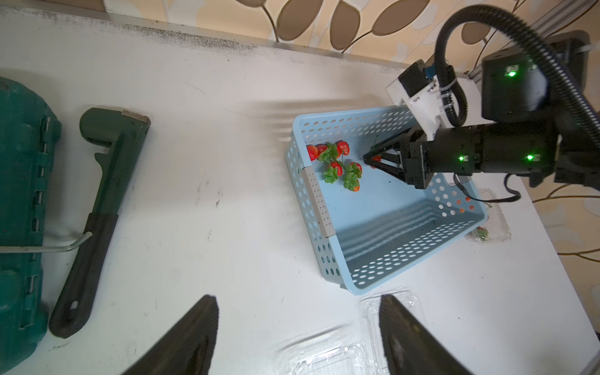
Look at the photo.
In this wrist-cam shot, is the dark wrench at [97, 211] on the left or the right side of the fingers?
=> left
Forward gap along the tool axis between gripper tips and the dark wrench at [97, 211]?
=> 124 mm
